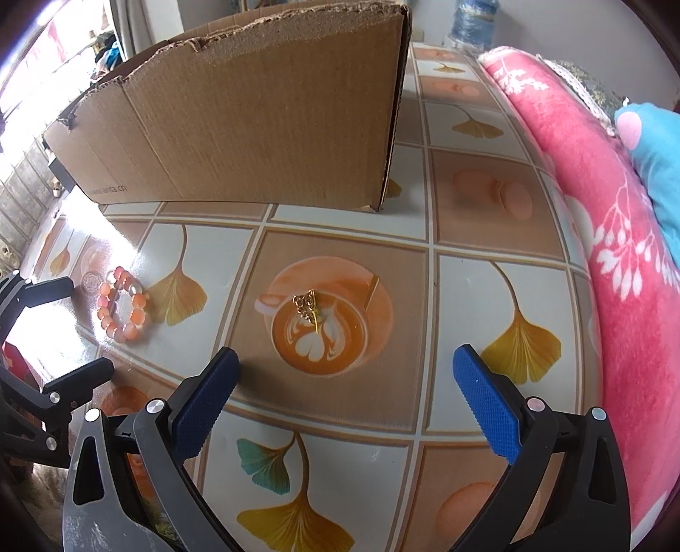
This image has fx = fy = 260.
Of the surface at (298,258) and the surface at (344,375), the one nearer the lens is the surface at (344,375).
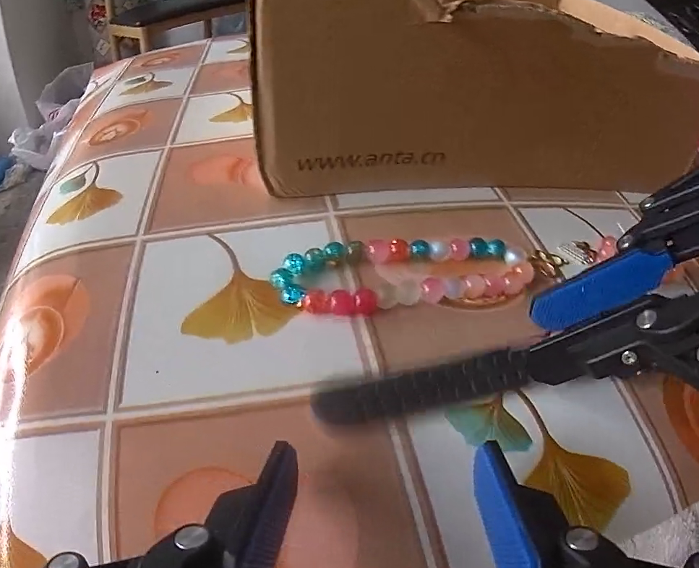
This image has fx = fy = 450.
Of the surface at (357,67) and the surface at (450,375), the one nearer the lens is the surface at (450,375).
